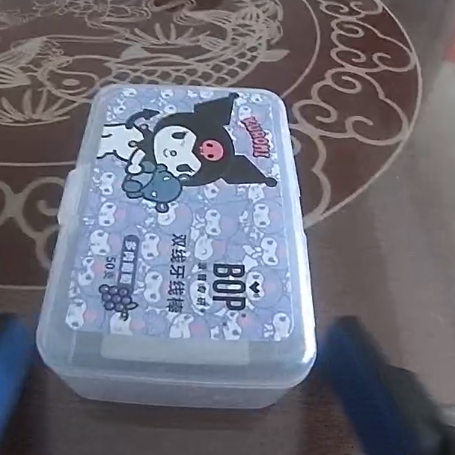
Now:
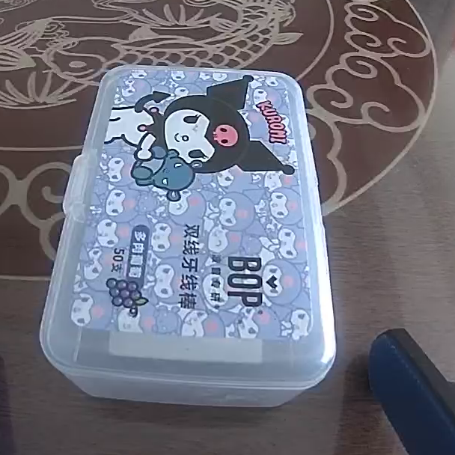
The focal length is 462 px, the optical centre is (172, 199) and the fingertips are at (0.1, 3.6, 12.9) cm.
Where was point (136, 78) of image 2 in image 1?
[127, 97]
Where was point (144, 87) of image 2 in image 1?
[134, 105]
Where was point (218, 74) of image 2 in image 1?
[205, 92]
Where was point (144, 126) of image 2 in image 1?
[134, 142]
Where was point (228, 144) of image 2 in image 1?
[214, 158]
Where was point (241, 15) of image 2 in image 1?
[229, 33]
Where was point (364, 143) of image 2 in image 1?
[348, 156]
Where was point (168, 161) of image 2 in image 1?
[157, 175]
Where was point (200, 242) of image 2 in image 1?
[186, 250]
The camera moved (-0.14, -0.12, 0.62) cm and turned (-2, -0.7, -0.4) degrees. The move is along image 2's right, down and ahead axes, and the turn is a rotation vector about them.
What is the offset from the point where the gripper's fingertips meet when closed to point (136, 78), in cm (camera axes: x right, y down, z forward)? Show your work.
Match in image 1: (127, 97)
Lens distortion: small
With the camera's turn undone = (127, 97) rotated by (2, 0.7, 0.4) degrees = (133, 80)
Shift in x = 133 - 136 = -3 px, too small to triangulate
Depth: about 13.0 cm
Right of the camera = (x - centre x) * depth / focal length = (136 - 172) * 13.0 / 462 = -1.0 cm
Down from the camera = (y - centre y) * depth / focal length = (78 - 199) * 13.0 / 462 = -3.4 cm
From the fingertips = (right, down, depth) - fingertips = (-1.0, -3.4, 13.0) - (0.1, 3.6, 12.9) = (-1.1, -7.0, 0.1) cm
Between the fingers? no
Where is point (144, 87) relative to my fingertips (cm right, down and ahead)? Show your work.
Match in image 1: (134, 105)
Lens distortion: small
With the camera's turn undone = (134, 105) rotated by (2, 0.7, 0.4) degrees = (140, 88)
Shift in x = 140 - 144 = -4 px, too small to triangulate
Depth: about 12.7 cm
Right of the camera = (x - centre x) * depth / focal length = (144 - 172) * 12.7 / 462 = -0.8 cm
Down from the camera = (y - centre y) * depth / focal length = (87 - 199) * 12.7 / 462 = -3.1 cm
From the fingertips = (right, down, depth) - fingertips = (-0.8, -3.1, 12.7) - (0.1, 3.6, 12.9) = (-0.9, -6.7, -0.2) cm
Between the fingers? no
